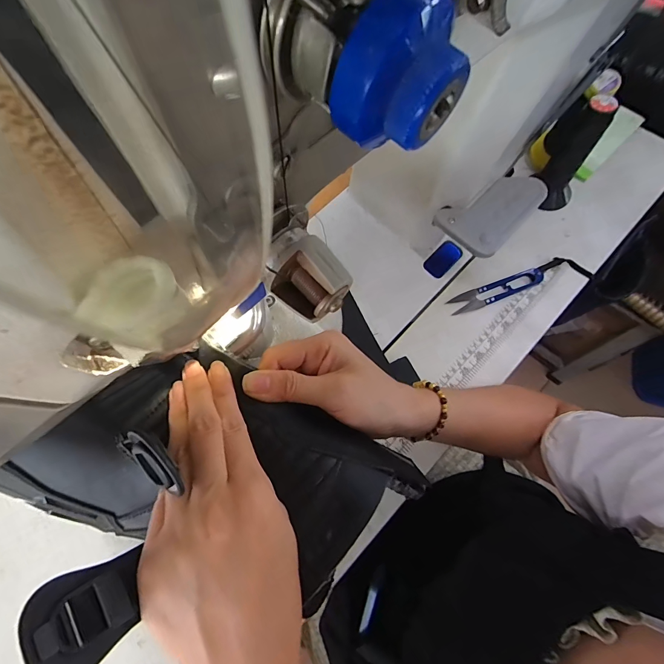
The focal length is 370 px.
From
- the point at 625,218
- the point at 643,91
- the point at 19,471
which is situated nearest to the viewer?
the point at 19,471

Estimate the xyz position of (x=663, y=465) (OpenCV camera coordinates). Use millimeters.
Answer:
(196, 79, 218)

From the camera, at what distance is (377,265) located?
18.18 inches

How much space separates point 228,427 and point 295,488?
53 millimetres

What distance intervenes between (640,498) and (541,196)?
1.010 feet

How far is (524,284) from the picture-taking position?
0.459 metres

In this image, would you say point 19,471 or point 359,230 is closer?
point 19,471

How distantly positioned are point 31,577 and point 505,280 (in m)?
0.608

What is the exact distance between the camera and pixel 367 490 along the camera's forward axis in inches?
8.49

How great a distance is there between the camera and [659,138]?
1.998 feet

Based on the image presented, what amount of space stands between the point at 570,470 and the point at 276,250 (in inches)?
11.81

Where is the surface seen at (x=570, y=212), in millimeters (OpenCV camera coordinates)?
(322, -161, 496)

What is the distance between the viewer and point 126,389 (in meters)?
0.228

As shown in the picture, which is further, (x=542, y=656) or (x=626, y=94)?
(x=626, y=94)

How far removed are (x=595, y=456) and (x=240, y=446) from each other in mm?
253

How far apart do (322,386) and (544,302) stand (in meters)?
0.365

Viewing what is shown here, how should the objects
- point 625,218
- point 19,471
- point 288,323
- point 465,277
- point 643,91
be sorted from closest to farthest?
point 19,471
point 288,323
point 465,277
point 625,218
point 643,91

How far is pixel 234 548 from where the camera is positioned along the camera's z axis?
0.159 meters

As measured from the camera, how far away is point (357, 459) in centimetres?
22.7

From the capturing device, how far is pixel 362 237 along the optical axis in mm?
468

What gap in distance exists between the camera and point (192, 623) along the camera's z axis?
0.504 ft

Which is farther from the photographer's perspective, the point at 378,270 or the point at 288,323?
the point at 378,270

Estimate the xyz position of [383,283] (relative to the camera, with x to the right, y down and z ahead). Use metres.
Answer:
(0.064, -0.061, 0.463)
